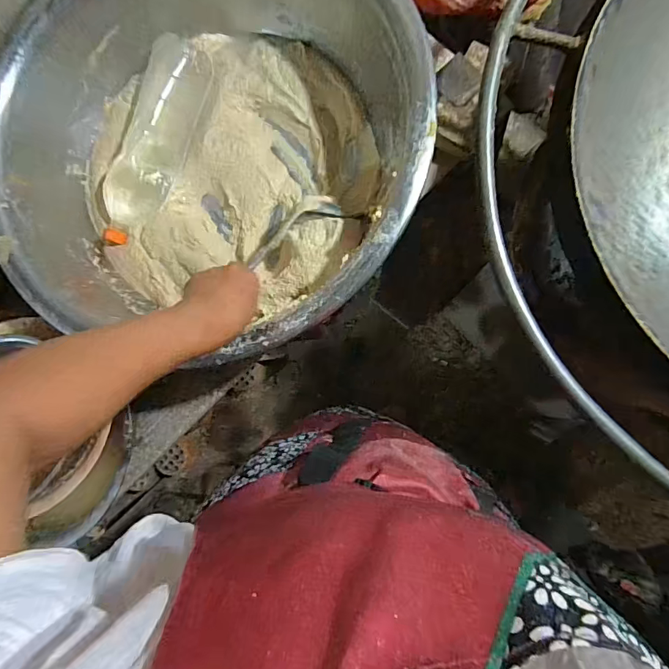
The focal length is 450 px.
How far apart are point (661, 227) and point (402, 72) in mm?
334

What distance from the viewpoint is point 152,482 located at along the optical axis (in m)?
1.325

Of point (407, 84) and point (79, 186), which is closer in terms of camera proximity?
point (407, 84)

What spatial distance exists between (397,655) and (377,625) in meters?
0.011

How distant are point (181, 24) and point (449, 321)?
92.3 cm

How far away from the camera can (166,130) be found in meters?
0.685

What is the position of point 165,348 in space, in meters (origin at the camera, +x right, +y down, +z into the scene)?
(-0.142, 0.011, 0.371)

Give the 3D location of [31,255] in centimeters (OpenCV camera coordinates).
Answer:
(-41.0, -10.8, 59.3)

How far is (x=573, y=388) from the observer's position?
0.459 metres

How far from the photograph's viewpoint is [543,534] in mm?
1180

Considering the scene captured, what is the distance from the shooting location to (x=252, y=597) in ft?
0.590

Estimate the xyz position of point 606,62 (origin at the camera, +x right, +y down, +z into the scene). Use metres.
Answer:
(0.281, -0.283, 0.452)

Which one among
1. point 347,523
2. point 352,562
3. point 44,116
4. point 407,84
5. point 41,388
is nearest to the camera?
point 352,562

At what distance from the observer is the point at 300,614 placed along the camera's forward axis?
0.171 metres

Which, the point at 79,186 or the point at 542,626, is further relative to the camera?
the point at 79,186

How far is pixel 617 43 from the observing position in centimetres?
45.1

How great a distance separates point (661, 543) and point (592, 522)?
0.460ft

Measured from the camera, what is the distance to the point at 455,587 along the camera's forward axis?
17.6 cm

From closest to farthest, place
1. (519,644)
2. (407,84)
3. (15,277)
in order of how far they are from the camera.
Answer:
(519,644)
(407,84)
(15,277)

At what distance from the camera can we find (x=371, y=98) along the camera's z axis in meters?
0.661

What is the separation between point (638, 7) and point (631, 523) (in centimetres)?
102.8

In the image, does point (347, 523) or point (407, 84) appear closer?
point (347, 523)

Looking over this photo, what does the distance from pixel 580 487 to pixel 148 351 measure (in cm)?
110.4
